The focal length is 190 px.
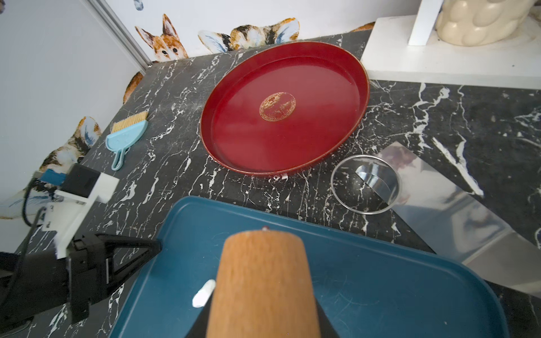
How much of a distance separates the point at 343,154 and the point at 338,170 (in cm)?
2.6

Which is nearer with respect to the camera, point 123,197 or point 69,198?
point 69,198

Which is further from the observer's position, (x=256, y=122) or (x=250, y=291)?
(x=256, y=122)

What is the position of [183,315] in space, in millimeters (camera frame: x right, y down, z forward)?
(-98, 167, 234)

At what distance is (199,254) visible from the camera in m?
0.27

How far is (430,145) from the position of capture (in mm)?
247

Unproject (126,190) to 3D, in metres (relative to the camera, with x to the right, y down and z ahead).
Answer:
(-0.273, 0.036, 0.381)

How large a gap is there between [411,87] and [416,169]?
14.2cm

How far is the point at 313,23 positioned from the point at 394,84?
25.3cm

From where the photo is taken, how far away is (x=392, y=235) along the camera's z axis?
0.695 ft

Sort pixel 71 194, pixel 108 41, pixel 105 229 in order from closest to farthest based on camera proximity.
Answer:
pixel 71 194 < pixel 105 229 < pixel 108 41

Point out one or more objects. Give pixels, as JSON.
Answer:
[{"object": "metal ring cutter", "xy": [365, 184]}]

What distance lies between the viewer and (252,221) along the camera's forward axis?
0.872 feet

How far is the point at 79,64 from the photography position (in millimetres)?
527

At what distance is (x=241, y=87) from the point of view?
426 mm

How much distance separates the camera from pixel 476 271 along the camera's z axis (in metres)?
0.18

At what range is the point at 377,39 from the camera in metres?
0.35

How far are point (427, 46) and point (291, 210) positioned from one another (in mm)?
334
